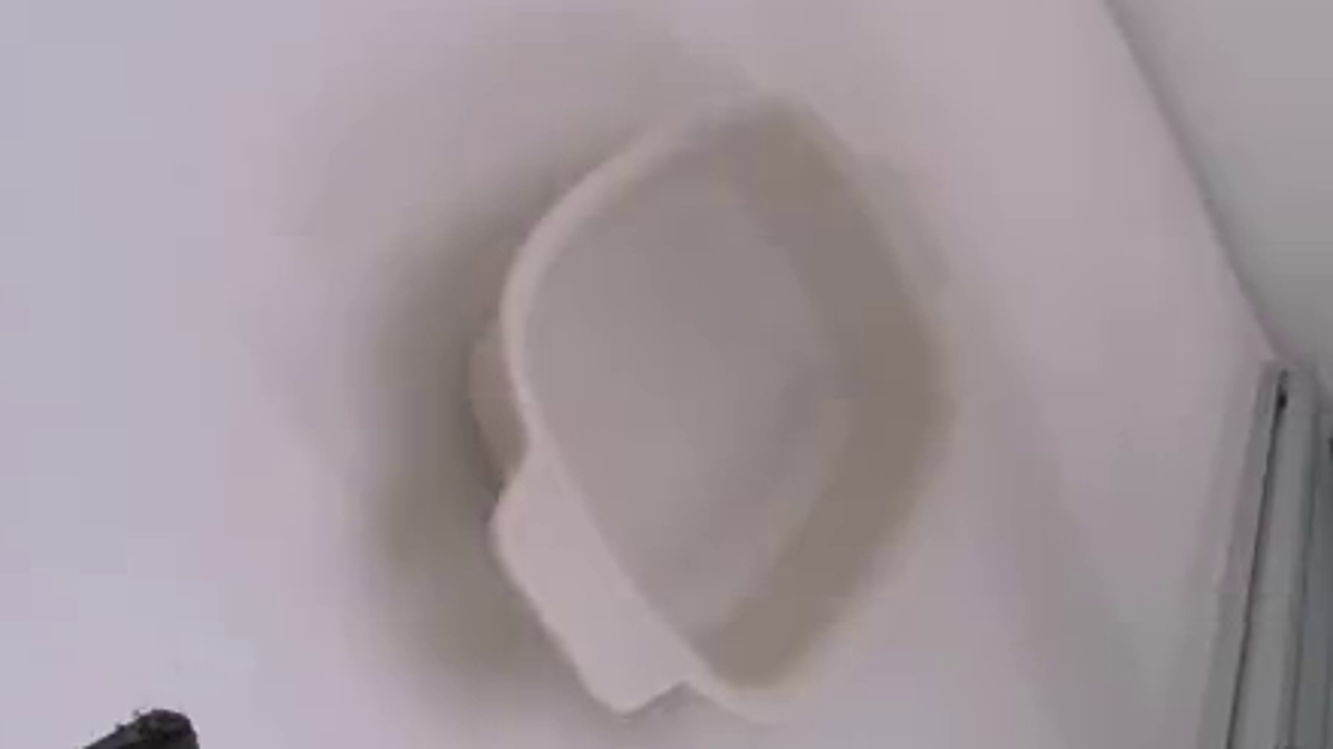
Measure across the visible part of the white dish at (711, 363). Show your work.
True span: about 14.4 cm
Opposite edges: (584, 182), (823, 647)
Apparent span = sqrt((823 - 584)^2 + (647 - 182)^2) = 523 px
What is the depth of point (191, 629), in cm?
22.8
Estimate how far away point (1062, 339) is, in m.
0.620
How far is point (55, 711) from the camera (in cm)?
20.5
